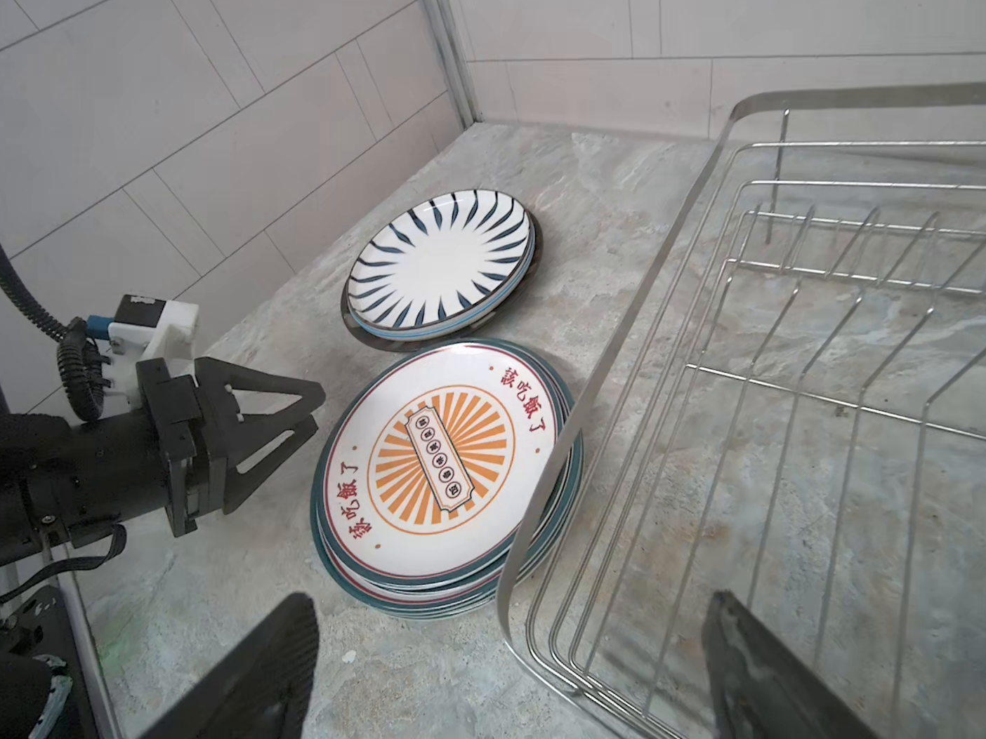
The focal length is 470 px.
Checking the plate near <454, 245> against the dish rack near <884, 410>, the one nearer my gripper is the dish rack.
